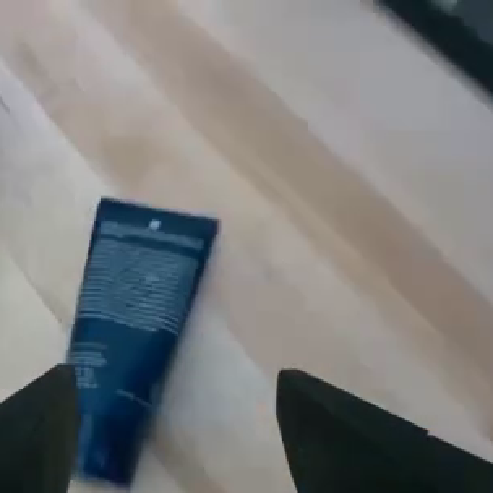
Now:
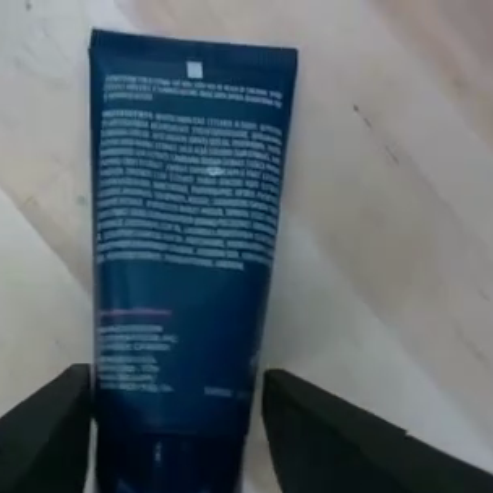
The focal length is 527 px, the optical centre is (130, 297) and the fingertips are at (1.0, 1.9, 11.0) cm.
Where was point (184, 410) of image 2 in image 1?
[104, 400]
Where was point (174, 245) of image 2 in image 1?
[119, 314]
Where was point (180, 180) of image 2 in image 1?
[131, 281]
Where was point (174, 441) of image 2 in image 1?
[98, 418]
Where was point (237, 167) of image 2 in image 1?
[166, 278]
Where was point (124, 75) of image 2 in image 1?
[112, 221]
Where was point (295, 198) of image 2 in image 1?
[210, 302]
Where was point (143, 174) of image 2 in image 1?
[110, 274]
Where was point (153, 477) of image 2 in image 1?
[95, 439]
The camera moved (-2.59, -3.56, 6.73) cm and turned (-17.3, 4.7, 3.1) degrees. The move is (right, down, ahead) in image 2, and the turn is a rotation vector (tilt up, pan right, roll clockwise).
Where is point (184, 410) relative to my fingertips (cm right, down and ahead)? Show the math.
Same point in image 1: (104, 400)
Lens distortion: small
Corrected for the turn = (104, 400) rotated by (17.3, -4.7, -3.1) degrees = (62, 242)
Parallax in y = 242 - 410 = -168 px
Pixels from centre = 242 - 297 = -55 px
Depth = (focal length × move down - pixels from centre × move ahead) / parallax = (527 × (-3.56) - (-55) × 6.73) / (-168) = (-1876.12 - (-370.15)) / (-168) = -1505.97 / (-168) = 9.0 cm
Right of the camera = (x - centre x) × depth / focal length = (184 - 130) × 9.0 / 527 = 0.9 cm
Down from the camera = (y - centre y) × depth / focal length = (410 - 297) × 9.0 / 527 = 1.9 cm
From the fingertips = (right, down, depth) - fingertips = (0.9, 1.9, 9.0) - (1.0, 1.9, 11.0) = (-0.1, 0.0, -2.0) cm
Is that point where the fingertips would close? yes
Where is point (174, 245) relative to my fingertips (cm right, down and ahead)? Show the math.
Same point in image 1: (119, 314)
Lens distortion: small
Corrected for the turn = (119, 314) rotated by (17.3, -4.7, -3.1) degrees = (71, 153)
Parallax in x = 71 - 174 = -103 px
Pixels from centre = 71 - 130 = -59 px
Depth = (focal length × move right - pixels from centre × move ahead) / parallax = (527 × (-2.59) - (-59) × 6.73) / (-103) = (-1364.93 - (-397.07)) / (-103) = -967.86 / (-103) = 9.4 cm
Right of the camera = (x - centre x) × depth / focal length = (174 - 130) × 9.4 / 527 = 0.8 cm
Down from the camera = (y - centre y) × depth / focal length = (245 - 297) × 9.4 / 527 = -0.9 cm
From the fingertips = (right, down, depth) - fingertips = (0.8, -0.9, 9.4) - (1.0, 1.9, 11.0) = (-0.2, -2.8, -1.6) cm
Is that point where the fingertips would close? no
